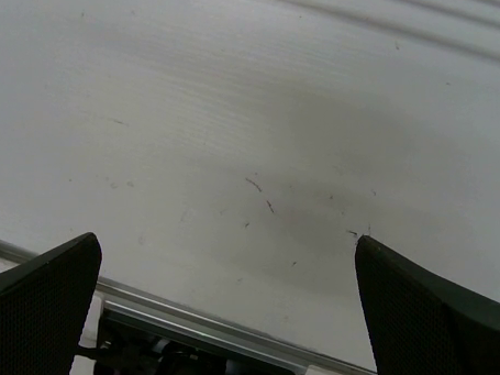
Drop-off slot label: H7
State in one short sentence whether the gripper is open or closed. The gripper is open.
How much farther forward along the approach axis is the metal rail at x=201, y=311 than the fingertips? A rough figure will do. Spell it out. Eighty-eight millimetres.
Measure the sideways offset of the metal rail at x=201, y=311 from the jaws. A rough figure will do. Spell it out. Thirty-five millimetres left.
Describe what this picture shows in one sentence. A pale, scuffed flat surface with small dark and reddish marks is seen from above, with two dark gripper fingers at the lower corners and a metal strip along the bottom edge.
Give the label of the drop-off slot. Slot H7
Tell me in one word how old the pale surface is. Unknown
